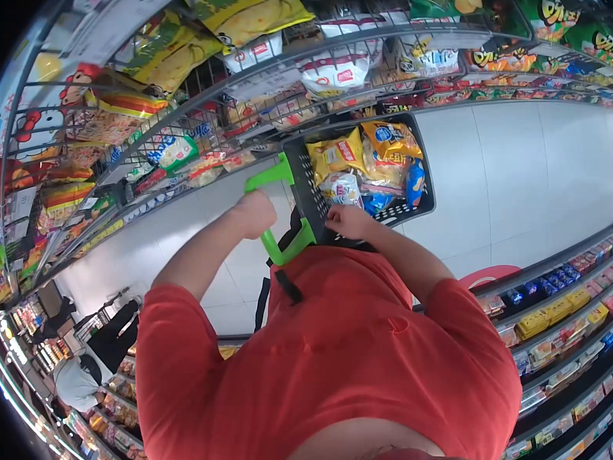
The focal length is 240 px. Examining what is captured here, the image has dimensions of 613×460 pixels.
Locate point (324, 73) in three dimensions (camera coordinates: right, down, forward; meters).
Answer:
(0.026, -0.301, 0.388)

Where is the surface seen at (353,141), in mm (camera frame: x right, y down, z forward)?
(151, -295, 739)

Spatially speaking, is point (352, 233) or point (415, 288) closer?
point (415, 288)

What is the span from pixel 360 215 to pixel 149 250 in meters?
1.766

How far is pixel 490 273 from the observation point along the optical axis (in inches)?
49.81

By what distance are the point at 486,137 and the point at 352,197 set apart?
0.998m

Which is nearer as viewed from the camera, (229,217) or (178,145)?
(229,217)

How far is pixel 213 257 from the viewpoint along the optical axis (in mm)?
360

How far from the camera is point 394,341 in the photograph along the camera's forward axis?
0.244 meters

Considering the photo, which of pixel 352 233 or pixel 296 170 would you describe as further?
pixel 296 170

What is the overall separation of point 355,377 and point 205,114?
86.9 centimetres

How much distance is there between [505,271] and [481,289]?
9.61 inches

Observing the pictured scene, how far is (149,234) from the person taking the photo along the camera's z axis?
4.951 feet

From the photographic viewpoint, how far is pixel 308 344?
0.255 m

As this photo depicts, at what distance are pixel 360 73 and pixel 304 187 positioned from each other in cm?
42.7

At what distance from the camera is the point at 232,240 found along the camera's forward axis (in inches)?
15.69

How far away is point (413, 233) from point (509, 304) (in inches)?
34.78

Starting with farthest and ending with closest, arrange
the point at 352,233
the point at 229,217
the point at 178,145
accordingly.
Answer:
the point at 178,145, the point at 352,233, the point at 229,217

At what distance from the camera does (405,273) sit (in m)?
0.431

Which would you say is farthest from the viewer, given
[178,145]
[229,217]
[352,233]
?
[178,145]

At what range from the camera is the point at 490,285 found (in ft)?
4.077

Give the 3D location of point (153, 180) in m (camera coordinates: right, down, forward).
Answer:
(-0.581, -0.187, 0.749)

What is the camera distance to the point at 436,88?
714 mm
